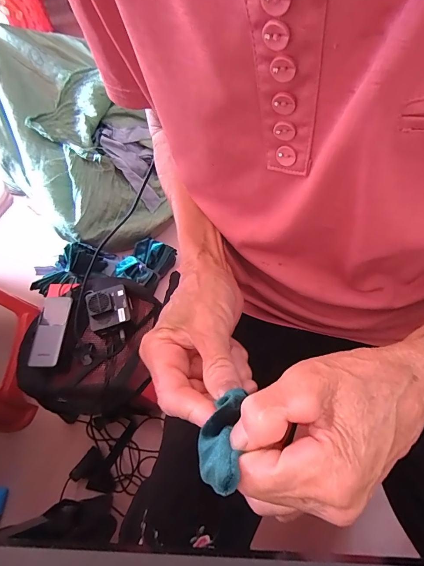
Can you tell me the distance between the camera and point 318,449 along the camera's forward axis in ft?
0.474

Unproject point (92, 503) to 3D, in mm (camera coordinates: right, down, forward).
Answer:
(-280, 516, 787)

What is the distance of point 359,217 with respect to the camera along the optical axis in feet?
0.665

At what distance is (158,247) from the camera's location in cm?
101.3

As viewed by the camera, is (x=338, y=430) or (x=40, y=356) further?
(x=40, y=356)

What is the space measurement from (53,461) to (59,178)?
77.8 centimetres

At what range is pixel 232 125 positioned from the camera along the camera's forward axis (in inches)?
7.94

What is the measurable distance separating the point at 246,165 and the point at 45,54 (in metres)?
1.203

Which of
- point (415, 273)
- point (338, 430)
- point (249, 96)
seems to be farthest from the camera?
point (415, 273)

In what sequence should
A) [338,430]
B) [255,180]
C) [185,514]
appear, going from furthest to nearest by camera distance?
[185,514] > [255,180] > [338,430]

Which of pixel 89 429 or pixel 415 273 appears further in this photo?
pixel 89 429

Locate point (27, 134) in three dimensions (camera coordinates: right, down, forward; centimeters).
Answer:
(-54.3, -43.8, 100.0)

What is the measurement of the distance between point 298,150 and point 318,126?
1.9 cm

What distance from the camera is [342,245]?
9.16 inches

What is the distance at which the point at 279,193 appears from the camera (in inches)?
8.84

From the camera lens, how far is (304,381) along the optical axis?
0.159 m

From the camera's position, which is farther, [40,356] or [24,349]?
[24,349]

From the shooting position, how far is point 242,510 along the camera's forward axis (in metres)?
0.329

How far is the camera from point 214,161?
234mm

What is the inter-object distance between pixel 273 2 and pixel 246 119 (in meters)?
0.060

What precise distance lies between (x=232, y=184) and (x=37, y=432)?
0.954m

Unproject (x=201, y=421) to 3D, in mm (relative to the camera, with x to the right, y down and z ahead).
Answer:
(-6, 82, 195)

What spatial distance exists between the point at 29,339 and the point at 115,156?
0.626m
